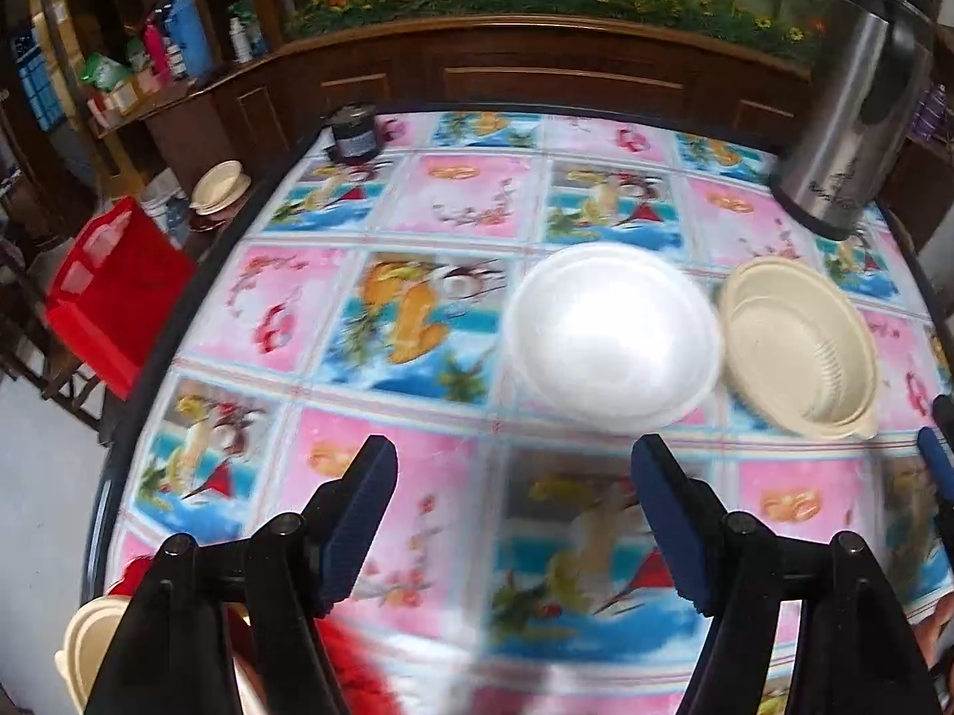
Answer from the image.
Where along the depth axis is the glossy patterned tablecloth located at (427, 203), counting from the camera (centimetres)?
36.8 cm from the camera.
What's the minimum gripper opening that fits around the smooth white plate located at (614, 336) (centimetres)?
Approximately 13.1 cm.
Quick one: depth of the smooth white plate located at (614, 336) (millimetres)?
274 mm.
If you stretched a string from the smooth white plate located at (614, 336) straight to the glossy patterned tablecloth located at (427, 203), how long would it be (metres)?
Roughly 0.216 m in a straight line.
